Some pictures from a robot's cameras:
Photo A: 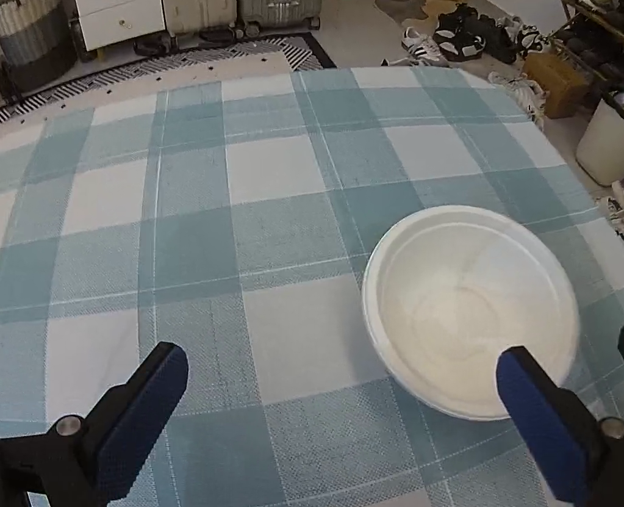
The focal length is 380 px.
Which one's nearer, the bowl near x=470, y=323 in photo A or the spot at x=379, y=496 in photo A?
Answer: Going with the spot at x=379, y=496 in photo A.
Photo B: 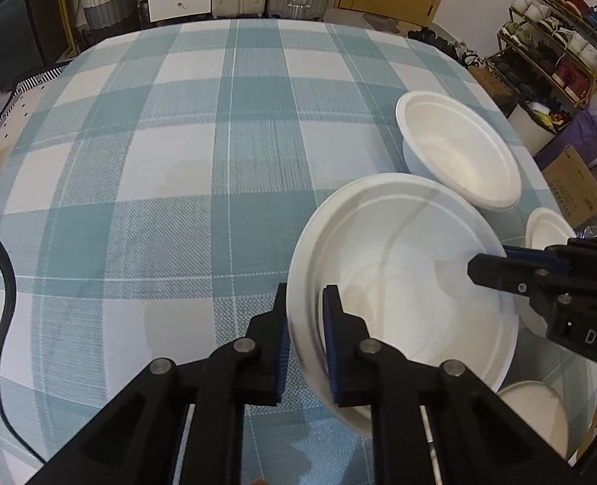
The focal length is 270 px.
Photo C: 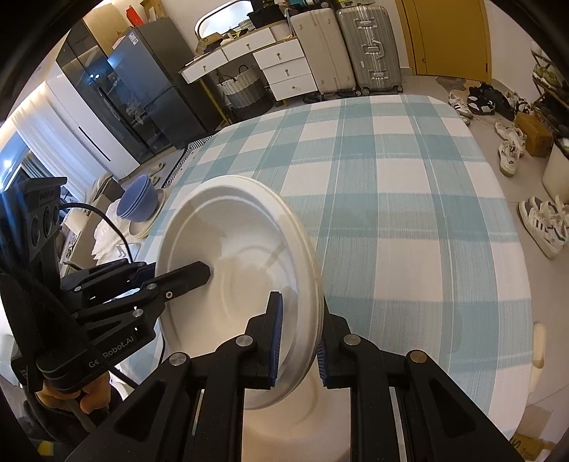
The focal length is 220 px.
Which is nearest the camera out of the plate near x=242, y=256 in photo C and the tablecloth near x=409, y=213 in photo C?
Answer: The plate, it seems.
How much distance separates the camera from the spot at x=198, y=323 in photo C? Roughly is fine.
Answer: It's about 15cm away.
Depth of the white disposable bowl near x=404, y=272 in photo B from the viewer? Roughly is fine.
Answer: The camera is 18cm from the white disposable bowl near x=404, y=272 in photo B.
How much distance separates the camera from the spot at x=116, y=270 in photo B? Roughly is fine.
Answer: Somewhere near 17cm.
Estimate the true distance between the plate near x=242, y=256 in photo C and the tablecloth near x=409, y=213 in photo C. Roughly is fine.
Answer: That's roughly 22cm.
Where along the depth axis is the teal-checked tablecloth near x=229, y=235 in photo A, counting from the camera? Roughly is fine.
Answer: 31cm or so.
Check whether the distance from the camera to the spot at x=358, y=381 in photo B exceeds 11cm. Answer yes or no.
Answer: No.
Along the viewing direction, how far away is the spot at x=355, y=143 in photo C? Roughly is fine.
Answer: Its depth is about 37cm.
